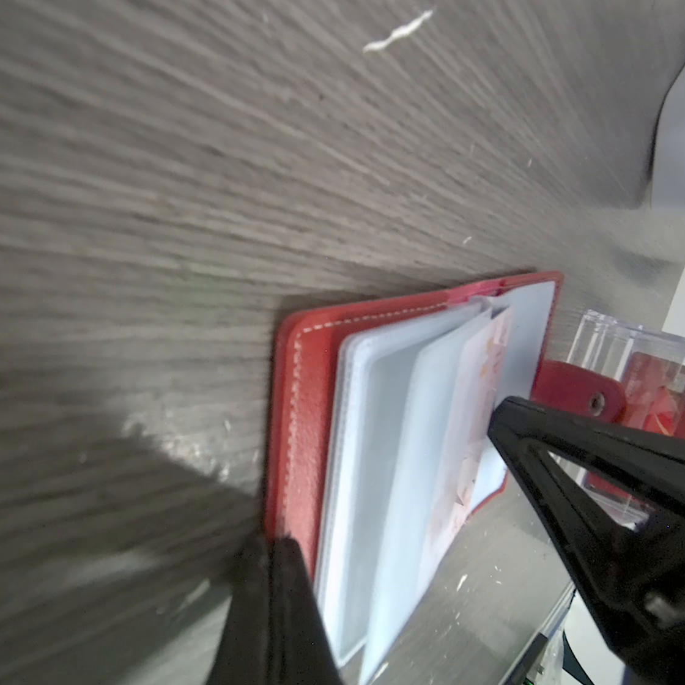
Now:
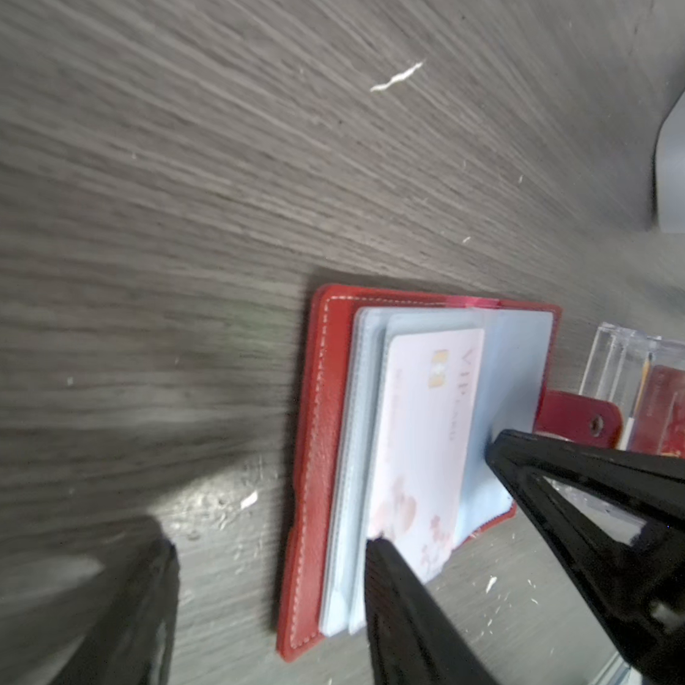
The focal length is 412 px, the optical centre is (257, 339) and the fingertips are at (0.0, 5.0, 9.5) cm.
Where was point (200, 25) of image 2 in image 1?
out of view
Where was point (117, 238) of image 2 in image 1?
out of view
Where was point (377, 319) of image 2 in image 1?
[369, 351]
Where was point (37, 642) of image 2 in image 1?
out of view
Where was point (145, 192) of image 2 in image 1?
[7, 223]
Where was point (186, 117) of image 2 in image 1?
[73, 95]
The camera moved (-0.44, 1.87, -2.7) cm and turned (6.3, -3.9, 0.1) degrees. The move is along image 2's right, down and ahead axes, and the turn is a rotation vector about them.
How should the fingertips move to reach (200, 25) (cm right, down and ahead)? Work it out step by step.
In image 1: out of view, so can't triangulate
Estimated depth ≈ 7.8 cm
Right of the camera ≈ -1.1 cm
Down from the camera ≈ -5.5 cm
From the fingertips = (right, down, depth) - fingertips = (-1.1, -5.5, 7.8) - (0.0, 5.0, 9.5) = (-1.1, -10.5, -1.7) cm
If I closed now, would that point be between the fingertips? no
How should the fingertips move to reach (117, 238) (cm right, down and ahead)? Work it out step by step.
In image 1: out of view, so can't triangulate
Estimated depth ≈ 7.5 cm
Right of the camera ≈ -2.6 cm
Down from the camera ≈ -1.7 cm
From the fingertips = (right, down, depth) - fingertips = (-2.6, -1.7, 7.5) - (0.0, 5.0, 9.5) = (-2.6, -6.7, -2.0) cm
If I closed now, would that point be between the fingertips? no
